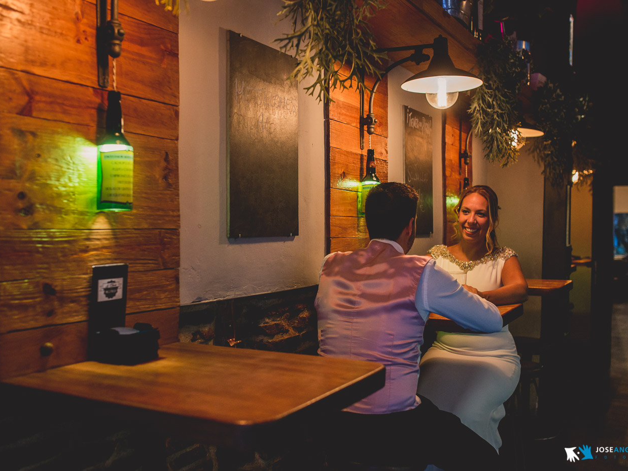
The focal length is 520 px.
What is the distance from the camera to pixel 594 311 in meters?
5.67

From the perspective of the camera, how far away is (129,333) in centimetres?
150

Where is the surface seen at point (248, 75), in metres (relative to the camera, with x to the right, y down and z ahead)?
(-0.28, -0.69, 2.25)

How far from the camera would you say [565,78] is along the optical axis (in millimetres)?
5394

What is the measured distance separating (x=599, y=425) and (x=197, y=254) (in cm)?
361

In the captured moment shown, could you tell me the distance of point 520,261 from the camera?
17.4 feet

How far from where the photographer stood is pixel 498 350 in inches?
110

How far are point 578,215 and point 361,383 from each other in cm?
716

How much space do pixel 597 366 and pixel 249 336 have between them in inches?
191

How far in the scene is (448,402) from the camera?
97.1 inches

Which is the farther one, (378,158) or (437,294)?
(378,158)

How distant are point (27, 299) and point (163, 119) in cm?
75

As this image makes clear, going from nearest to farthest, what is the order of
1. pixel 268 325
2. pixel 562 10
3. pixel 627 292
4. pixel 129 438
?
pixel 129 438
pixel 268 325
pixel 562 10
pixel 627 292

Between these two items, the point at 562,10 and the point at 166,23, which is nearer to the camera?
the point at 166,23

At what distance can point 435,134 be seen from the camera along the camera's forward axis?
4153 mm

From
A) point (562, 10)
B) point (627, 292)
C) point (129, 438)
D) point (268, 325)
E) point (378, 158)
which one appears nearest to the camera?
point (129, 438)

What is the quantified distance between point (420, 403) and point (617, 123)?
728 centimetres

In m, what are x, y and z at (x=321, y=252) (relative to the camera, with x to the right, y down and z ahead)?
(0.04, 0.09, 2.79)

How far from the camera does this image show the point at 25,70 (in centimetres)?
144

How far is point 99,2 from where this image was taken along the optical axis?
163cm

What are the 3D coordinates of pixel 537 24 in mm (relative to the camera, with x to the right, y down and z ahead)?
(2310, -2171, 5293)

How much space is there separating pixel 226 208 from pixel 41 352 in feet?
3.00

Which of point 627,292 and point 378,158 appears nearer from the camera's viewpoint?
point 378,158
